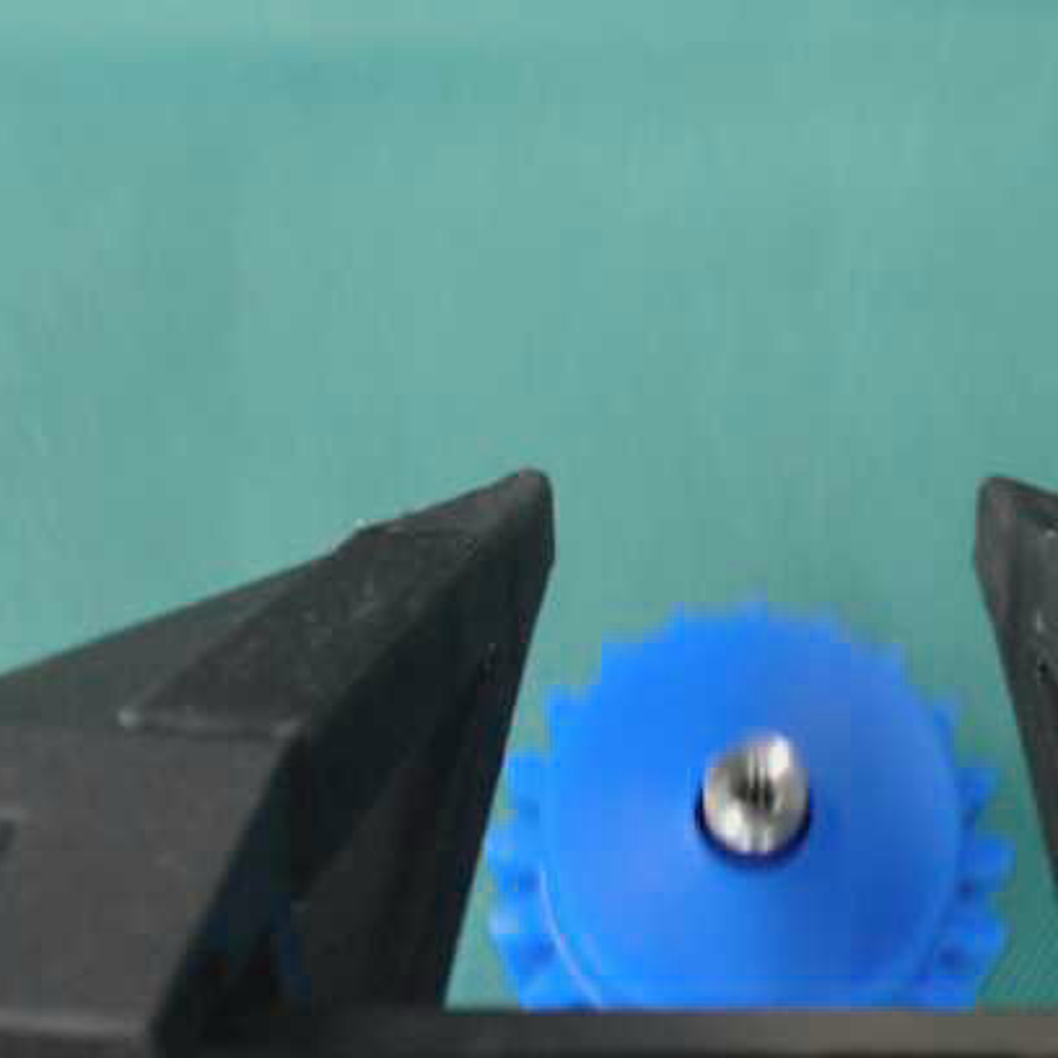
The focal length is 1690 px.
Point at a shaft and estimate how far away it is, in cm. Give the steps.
Pixel: (761, 789)
Edges: (754, 735), (754, 857)
Span in pixels = 857 - 735 = 122 px
Actual span ≈ 1.4 cm
Depth = focal length · actual span / span in pixels = 1690 · 1.4 / 122 = 19.4 cm
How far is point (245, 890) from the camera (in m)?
0.08
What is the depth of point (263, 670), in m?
0.10
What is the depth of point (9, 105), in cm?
29.8
